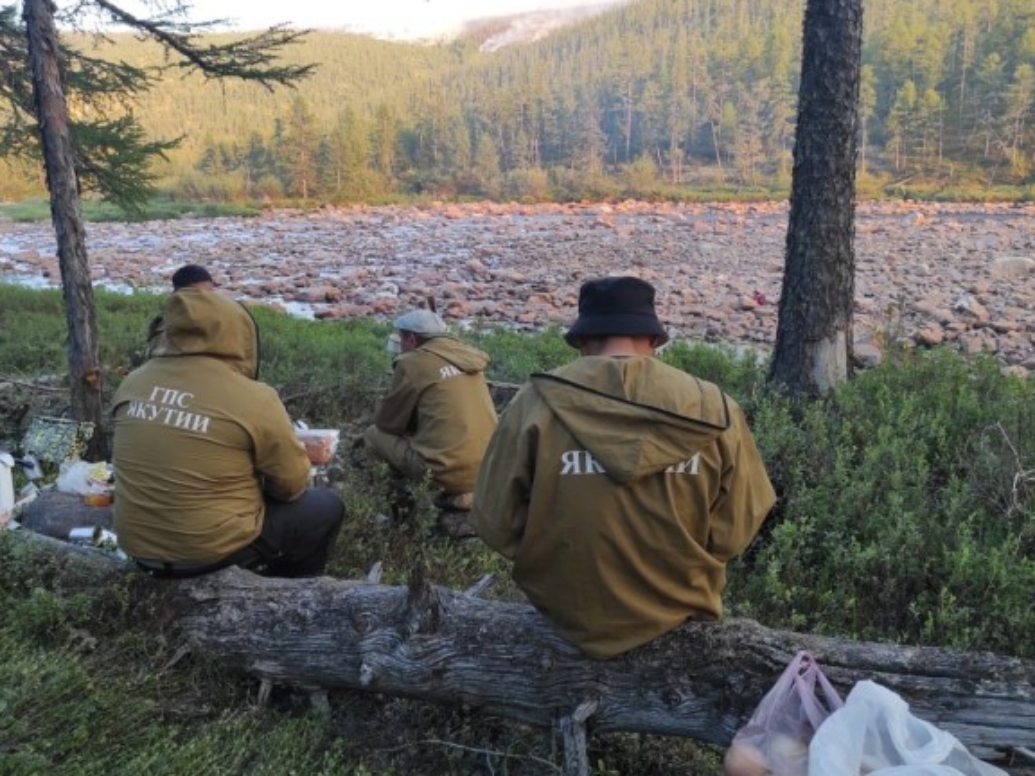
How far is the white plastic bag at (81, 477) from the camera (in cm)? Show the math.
Edges: (56, 479), (113, 476)
True size: about 35.3 cm
Size in the image = sqrt((113 - 56)^2 + (479 - 476)^2) = 57 px
Focal length: about 760 px
Depth = focal length * true size / size in the image = 760 * 35.3 / 57 = 470.7 cm
